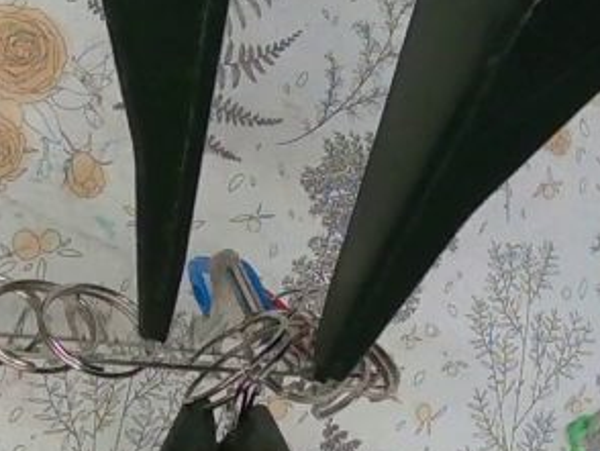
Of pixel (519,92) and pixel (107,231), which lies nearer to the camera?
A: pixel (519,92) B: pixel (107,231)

A

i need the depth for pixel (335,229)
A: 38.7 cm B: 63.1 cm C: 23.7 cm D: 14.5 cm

A

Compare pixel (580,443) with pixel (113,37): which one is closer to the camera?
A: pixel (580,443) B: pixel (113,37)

B

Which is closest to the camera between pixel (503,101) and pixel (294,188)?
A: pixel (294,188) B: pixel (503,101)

B

